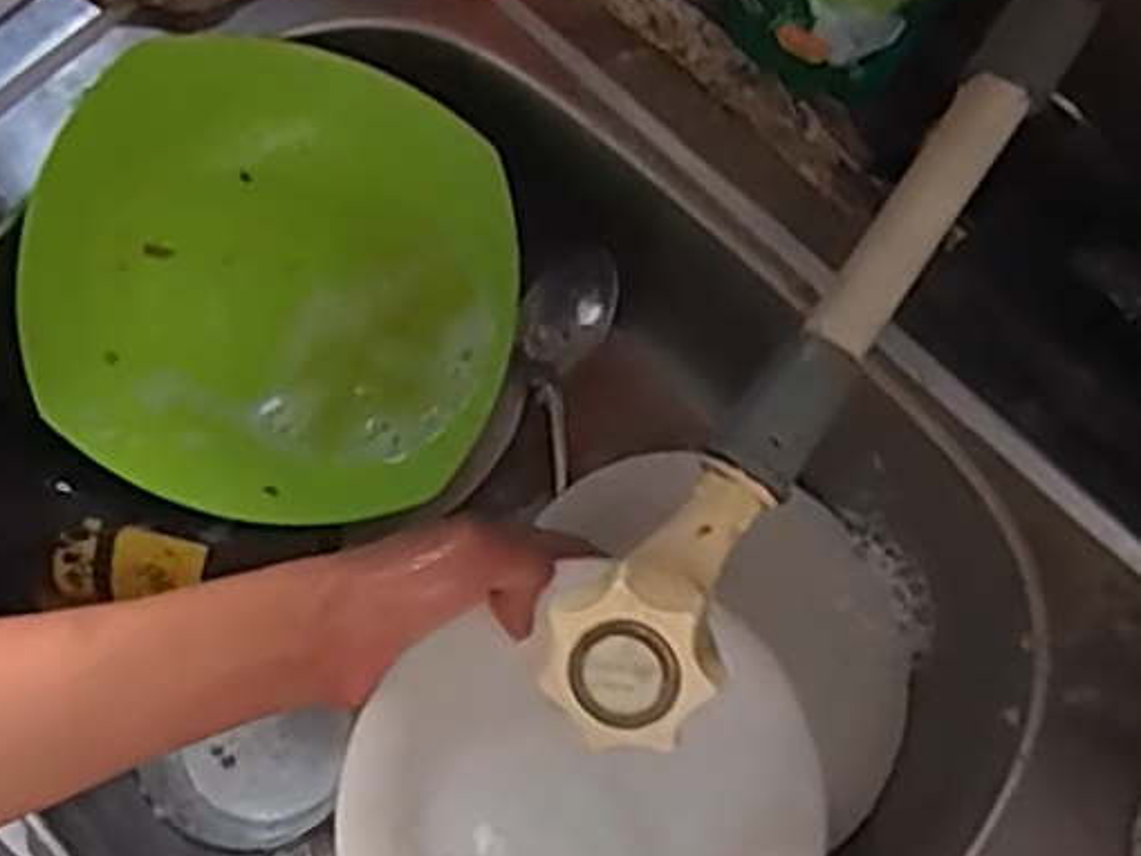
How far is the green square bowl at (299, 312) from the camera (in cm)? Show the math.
Opposite edges: (15, 281), (519, 281)
Physical span ≈ 22.9 cm
Apparent span = 519 − 15 = 504 px
Focal length ≈ 1270 px
Distance from the camera = focal length × physical span ÷ apparent span = 1270 × 22.9 ÷ 504 = 57.7 cm
